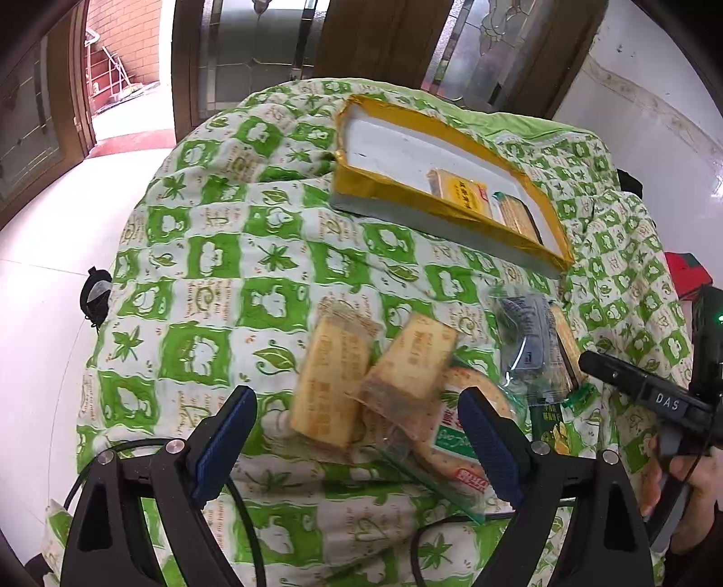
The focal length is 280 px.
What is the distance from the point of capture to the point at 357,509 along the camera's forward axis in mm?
115

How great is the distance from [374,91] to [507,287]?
1.153ft

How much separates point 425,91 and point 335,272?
3.552 feet

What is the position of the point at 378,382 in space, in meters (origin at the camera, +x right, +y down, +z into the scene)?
(0.011, 0.039, 0.147)

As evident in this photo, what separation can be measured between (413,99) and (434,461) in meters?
0.47

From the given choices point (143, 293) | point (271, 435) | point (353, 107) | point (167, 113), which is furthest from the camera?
point (167, 113)

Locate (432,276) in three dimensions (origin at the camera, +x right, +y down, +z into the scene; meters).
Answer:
(0.060, -0.028, 0.215)

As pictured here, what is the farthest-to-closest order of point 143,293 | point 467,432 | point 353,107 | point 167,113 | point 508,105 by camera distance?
point 167,113
point 508,105
point 353,107
point 143,293
point 467,432

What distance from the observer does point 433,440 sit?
13.5 cm

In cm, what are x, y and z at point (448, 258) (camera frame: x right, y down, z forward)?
(7.7, -4.5, 22.4)

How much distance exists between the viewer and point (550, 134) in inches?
16.41

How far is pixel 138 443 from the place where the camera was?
0.344 ft

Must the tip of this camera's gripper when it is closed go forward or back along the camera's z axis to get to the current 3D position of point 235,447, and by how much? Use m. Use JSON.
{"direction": "back", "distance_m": 0.048}

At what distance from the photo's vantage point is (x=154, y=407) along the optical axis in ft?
0.40

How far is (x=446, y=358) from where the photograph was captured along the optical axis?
16.5 centimetres

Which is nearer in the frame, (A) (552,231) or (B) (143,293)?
(B) (143,293)

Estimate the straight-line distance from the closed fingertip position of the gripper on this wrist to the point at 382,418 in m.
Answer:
0.03

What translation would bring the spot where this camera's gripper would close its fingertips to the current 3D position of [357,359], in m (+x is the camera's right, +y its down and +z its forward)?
(0.000, -0.007, 0.031)

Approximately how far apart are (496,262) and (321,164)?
0.20 meters

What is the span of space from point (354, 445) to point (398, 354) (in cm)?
5.9

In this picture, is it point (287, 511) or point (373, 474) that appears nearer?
point (287, 511)

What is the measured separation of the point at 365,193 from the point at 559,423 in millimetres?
253

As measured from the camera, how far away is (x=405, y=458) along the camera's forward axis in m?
0.13

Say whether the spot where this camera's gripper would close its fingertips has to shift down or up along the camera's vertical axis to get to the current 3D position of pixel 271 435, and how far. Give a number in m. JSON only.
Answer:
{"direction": "down", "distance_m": 0.027}

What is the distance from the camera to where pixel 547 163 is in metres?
0.42

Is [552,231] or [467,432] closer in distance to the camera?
[467,432]

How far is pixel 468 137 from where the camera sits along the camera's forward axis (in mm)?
308
